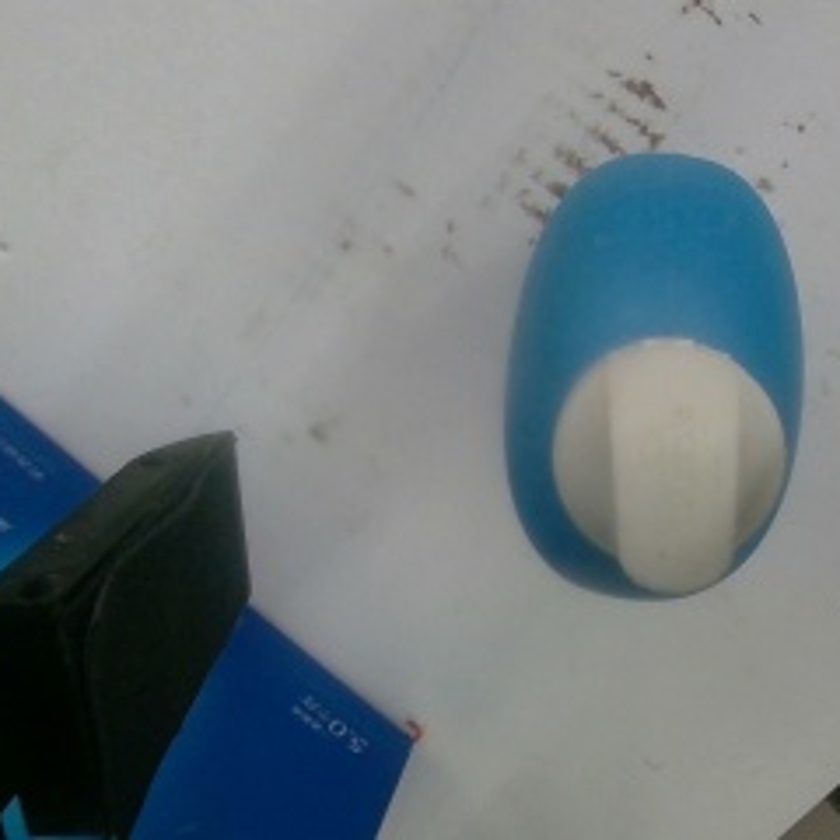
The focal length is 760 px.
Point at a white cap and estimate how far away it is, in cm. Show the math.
Location: (673, 460)
Edges: (582, 376), (749, 531)
Apparent size = sqrt((749 - 582)^2 + (531 - 376)^2) = 228 px
Physical size ≈ 3.2 cm
Depth = focal length * physical size / apparent size = 760 * 3.2 / 228 = 10.7 cm
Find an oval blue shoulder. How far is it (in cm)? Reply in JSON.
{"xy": [659, 260], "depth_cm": 12.4}
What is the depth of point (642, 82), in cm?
27.5
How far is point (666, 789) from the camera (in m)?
0.320
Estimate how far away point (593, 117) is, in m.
0.279
